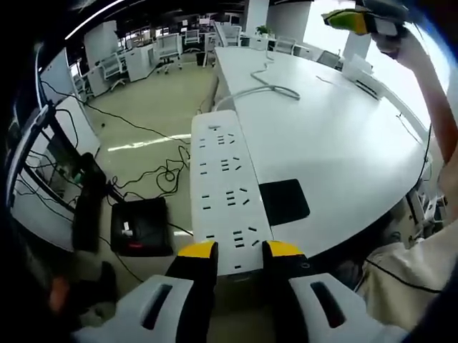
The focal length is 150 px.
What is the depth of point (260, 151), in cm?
20.7
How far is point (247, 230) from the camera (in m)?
0.13
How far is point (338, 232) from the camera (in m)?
0.14
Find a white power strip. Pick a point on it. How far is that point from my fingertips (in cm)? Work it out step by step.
Where the fingertips would meet: at (235, 230), depth ~ 12.4 cm
White power strip: at (230, 217), depth ~ 13.8 cm
Ahead = object depth - fingertip depth = 13.8 - 12.4 = 1.4 cm
Right of the fingertips ~ -0.5 cm
Down from the fingertips ~ -0.8 cm
Straight-line distance = sqrt(ahead**2 + right**2 + down**2) = sqrt(1.4**2 + (-0.5)**2 + (-0.8)**2) = 1.7 cm
